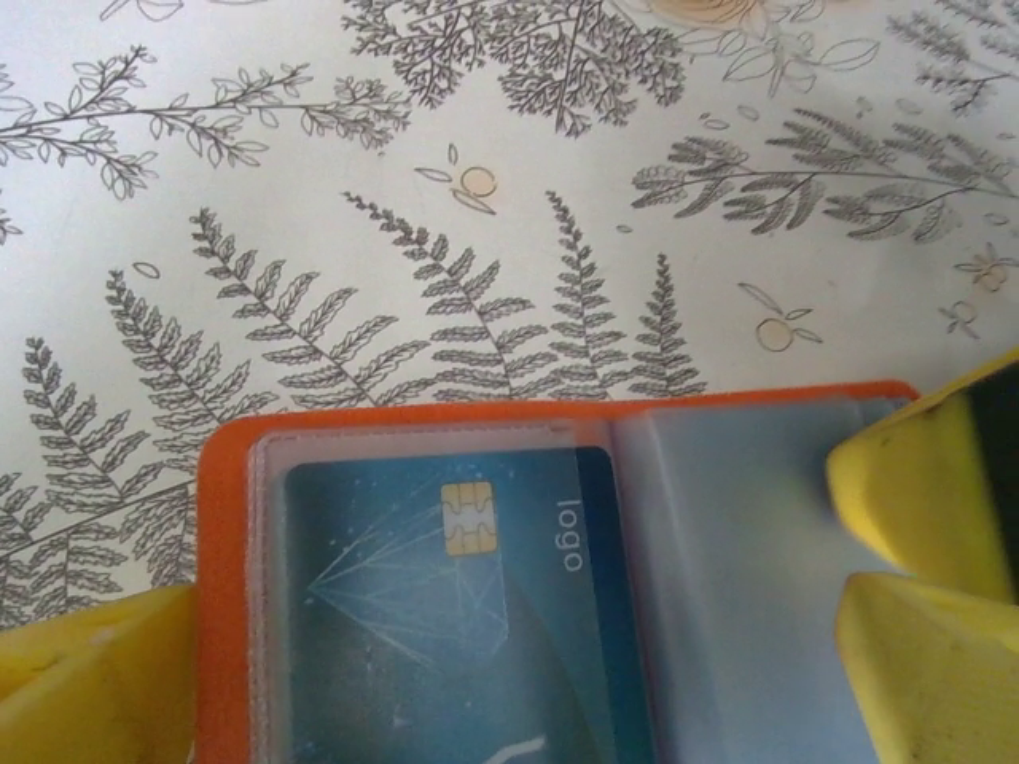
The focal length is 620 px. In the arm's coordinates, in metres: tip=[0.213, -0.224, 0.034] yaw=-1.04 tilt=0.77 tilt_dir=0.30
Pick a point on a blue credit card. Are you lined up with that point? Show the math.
Blue credit card: at (432, 623)
Spot straight below the gripper: (523, 609)
Error right in the image ~ -0.015 m
Error up in the image ~ -0.002 m
Image right, in the arm's axes = (cos(yaw), sin(yaw)) = (cos(-1.04), sin(-1.04)) = (0.506, -0.862)
Image up, in the arm's axes = (-sin(yaw), cos(yaw)) = (0.862, 0.506)
Move = error right * image right + error up * image up = -0.015 * (0.506, -0.862) + (-0.002) * (0.862, 0.506) = (-0.009, 0.012) m
New position = tip + move = (0.213, -0.224) + (-0.009, 0.012) = (0.204, -0.212) m
Distance to move = sqrt((-0.009)**2 + 0.012**2) = 0.015 m
Lined up (within 0.02 m)? 0.015 < 0.02, so yes
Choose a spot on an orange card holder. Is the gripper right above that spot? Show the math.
Orange card holder: at (225, 543)
Spot straight below the gripper: (523, 609)
Error right in the image ~ -0.044 m
Error up in the image ~ 0.010 m
Image right, in the arm's axes = (cos(yaw), sin(yaw)) = (cos(-1.04), sin(-1.04)) = (0.506, -0.862)
Image up, in the arm's axes = (-sin(yaw), cos(yaw)) = (0.862, 0.506)
Move = error right * image right + error up * image up = -0.044 * (0.506, -0.862) + 0.010 * (0.862, 0.506) = (-0.014, 0.043) m
New position = tip + move = (0.213, -0.224) + (-0.014, 0.043) = (0.199, -0.181) m
Distance to move = sqrt((-0.014)**2 + 0.043**2) = 0.045 m
Lined up (within 0.02 m)? 0.045 >= 0.02, so no
